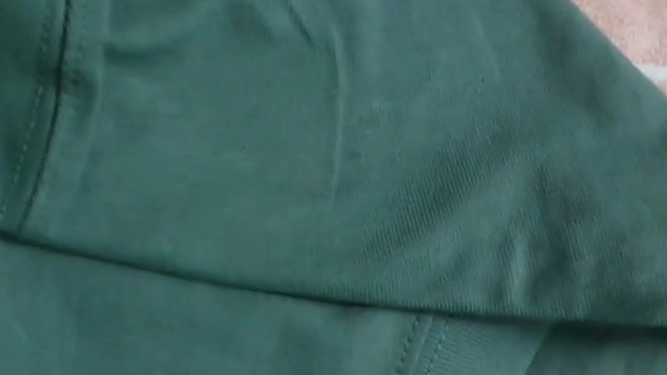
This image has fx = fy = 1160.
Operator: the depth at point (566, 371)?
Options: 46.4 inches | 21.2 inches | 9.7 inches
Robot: 9.7 inches
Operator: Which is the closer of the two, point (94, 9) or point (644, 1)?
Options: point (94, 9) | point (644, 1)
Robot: point (94, 9)
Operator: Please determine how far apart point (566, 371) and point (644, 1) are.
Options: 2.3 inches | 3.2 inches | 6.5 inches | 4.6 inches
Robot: 3.2 inches
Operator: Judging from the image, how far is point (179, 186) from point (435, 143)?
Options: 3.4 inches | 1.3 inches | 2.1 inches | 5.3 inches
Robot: 2.1 inches
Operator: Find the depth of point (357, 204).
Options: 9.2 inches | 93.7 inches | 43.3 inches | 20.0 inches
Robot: 9.2 inches
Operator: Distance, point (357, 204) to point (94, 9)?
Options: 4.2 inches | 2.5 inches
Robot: 2.5 inches
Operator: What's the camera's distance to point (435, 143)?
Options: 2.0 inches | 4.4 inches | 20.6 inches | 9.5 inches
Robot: 9.5 inches
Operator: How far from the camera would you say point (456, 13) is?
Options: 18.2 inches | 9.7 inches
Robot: 9.7 inches
